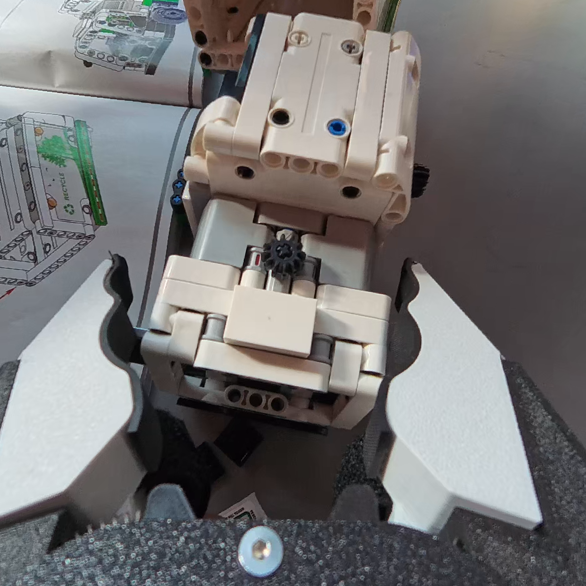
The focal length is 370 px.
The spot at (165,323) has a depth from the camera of 105 millimetres.
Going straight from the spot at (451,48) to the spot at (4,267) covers 313 millimetres.
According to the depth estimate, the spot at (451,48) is 267 millimetres from the camera.
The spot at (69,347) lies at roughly 86 millimetres from the camera.
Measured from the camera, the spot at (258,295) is 103 millimetres away.
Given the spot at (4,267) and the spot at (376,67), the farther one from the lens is the spot at (4,267).
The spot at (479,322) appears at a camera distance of 197 millimetres.
